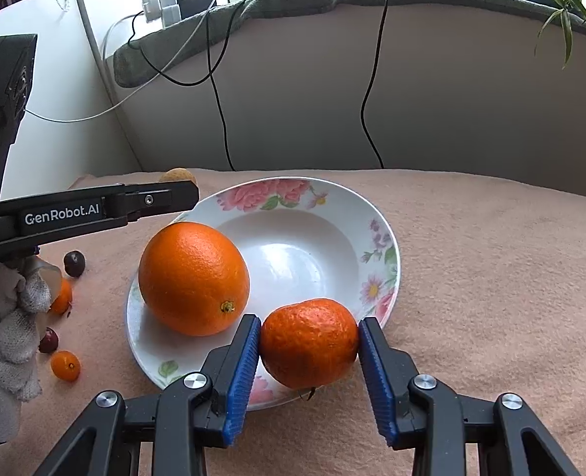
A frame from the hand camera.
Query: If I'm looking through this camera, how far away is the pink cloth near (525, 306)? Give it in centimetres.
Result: Looks like 15.1 cm.
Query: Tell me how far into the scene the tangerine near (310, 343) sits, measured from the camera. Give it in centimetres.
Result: Depth: 9.9 cm.
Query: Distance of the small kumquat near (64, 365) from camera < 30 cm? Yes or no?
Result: Yes
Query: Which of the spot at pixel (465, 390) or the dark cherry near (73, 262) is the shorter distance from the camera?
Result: The spot at pixel (465, 390), by the look of it.
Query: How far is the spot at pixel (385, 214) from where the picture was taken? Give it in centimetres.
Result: Depth: 23.9 cm.
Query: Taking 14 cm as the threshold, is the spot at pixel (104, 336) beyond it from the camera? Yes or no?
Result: Yes
